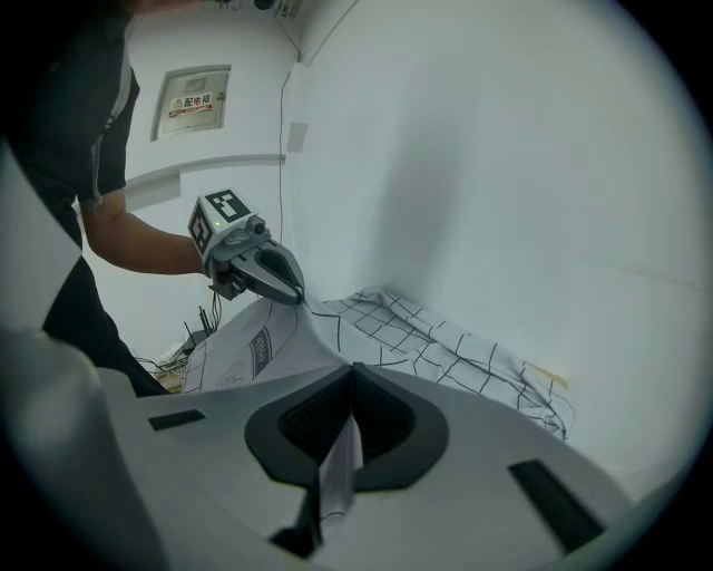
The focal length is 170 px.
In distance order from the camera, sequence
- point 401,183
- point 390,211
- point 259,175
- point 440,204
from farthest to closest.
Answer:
point 259,175 → point 390,211 → point 401,183 → point 440,204

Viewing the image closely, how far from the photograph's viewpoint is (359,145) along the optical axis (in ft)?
1.654

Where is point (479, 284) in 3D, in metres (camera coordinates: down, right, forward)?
(0.001, 0.264, 0.324)

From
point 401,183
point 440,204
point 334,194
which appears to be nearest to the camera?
point 440,204

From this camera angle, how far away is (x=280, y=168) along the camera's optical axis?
91.7 cm

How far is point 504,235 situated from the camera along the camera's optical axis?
0.859 ft

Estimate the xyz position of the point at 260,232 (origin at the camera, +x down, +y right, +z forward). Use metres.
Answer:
(-0.081, -0.154, 0.235)

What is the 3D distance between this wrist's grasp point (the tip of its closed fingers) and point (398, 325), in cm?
32.4

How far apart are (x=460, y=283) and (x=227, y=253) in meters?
0.449

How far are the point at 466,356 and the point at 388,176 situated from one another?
51.1 centimetres

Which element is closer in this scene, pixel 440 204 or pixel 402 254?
pixel 440 204

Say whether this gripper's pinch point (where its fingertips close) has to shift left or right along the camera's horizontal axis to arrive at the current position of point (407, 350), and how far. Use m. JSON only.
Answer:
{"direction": "right", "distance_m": 0.109}

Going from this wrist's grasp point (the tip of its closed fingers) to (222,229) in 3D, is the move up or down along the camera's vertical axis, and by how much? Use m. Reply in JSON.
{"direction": "up", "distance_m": 0.124}

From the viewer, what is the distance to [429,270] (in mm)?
422

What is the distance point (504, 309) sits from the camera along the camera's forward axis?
28.6 centimetres

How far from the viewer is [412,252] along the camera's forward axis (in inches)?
17.81

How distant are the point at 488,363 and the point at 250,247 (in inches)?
18.27

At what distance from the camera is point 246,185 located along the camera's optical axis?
84.6cm

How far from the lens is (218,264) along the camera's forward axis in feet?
0.622

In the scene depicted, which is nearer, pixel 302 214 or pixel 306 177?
pixel 306 177

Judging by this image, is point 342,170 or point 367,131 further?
point 342,170

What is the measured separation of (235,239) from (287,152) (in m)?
1.054

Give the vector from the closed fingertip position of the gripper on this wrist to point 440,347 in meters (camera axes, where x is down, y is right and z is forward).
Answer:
(0.082, 0.182, 0.223)

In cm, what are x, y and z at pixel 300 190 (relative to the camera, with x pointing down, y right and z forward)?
(-61.0, -38.0, 97.7)

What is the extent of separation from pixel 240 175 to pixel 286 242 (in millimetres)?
533

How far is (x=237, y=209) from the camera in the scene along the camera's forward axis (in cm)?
20.6

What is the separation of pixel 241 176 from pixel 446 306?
1256 mm
